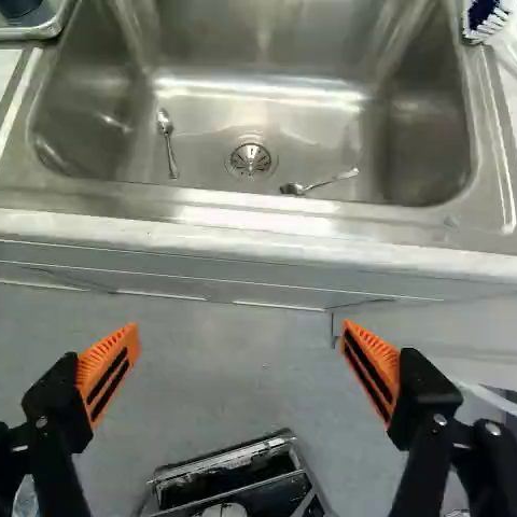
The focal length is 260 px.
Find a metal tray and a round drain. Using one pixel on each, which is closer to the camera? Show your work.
Metal tray: pixel (45, 30), depth ≈ 33.4 cm
Round drain: pixel (251, 159), depth ≈ 53.5 cm
Comparison: 33.4 < 53.5
Closer to the camera: metal tray
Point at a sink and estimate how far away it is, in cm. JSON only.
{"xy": [239, 210], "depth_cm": 27.8}
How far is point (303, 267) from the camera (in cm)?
30.1
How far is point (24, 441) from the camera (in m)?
0.10
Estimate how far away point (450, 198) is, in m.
0.28
